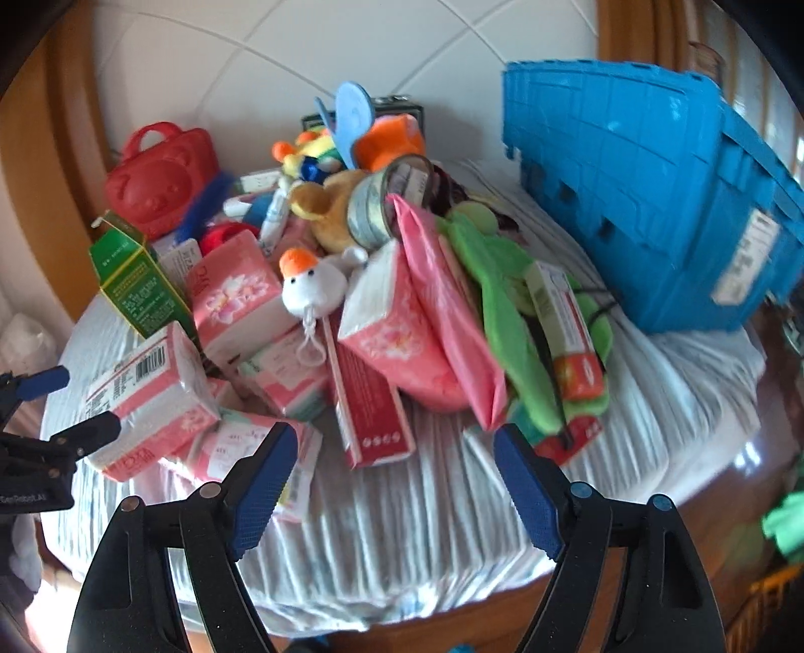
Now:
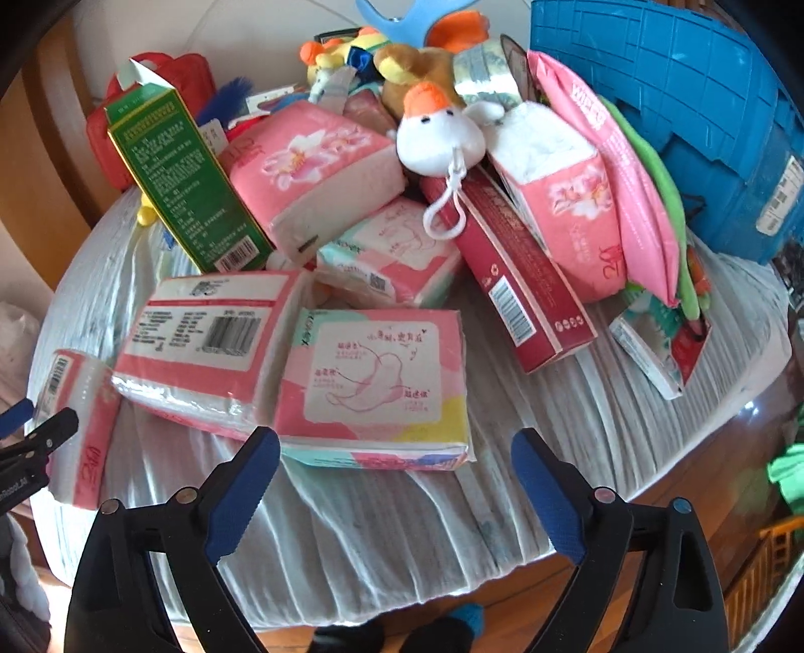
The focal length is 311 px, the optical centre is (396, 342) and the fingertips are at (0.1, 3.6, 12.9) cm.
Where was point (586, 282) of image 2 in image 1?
[432, 399]
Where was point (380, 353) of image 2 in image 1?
[249, 445]
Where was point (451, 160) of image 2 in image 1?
[303, 316]
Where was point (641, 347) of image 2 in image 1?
[484, 455]
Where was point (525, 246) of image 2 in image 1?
[365, 376]
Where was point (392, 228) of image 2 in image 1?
[284, 354]
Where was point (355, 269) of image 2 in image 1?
[256, 384]
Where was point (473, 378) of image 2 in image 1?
[329, 466]
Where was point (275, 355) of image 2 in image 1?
[201, 435]
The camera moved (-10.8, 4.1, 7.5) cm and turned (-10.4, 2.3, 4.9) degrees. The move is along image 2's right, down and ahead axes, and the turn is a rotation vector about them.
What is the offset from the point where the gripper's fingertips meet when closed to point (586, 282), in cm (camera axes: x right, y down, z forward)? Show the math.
Same point in image 1: (432, 399)
Lens distortion: too large to triangulate
Depth ~ 16.6 cm
Right of the camera ~ 11.9 cm
Down from the camera ~ -3.8 cm
Offset = (right, down, depth) - fingertips = (11.9, -3.8, 16.6) - (0.1, 3.6, 12.9) = (11.8, -7.4, 3.7) cm
Between the fingers? no
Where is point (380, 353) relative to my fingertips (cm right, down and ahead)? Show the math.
Same point in image 1: (249, 445)
Lens distortion: too large to triangulate
Depth ~ 13.8 cm
Right of the camera = (x - centre x) * depth / focal length = (380 - 396) * 13.8 / 311 = -0.7 cm
Down from the camera = (y - centre y) * depth / focal length = (353 - 342) * 13.8 / 311 = 0.5 cm
Offset = (right, down, depth) - fingertips = (-0.7, 0.5, 13.8) - (0.1, 3.6, 12.9) = (-0.8, -3.1, 0.9) cm
Between the fingers? no
